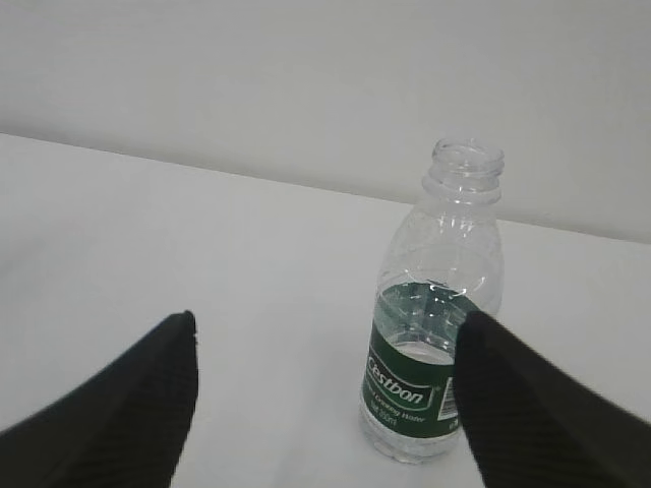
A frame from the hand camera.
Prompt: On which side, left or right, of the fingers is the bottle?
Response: right

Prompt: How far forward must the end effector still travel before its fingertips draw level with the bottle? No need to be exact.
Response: 82 mm

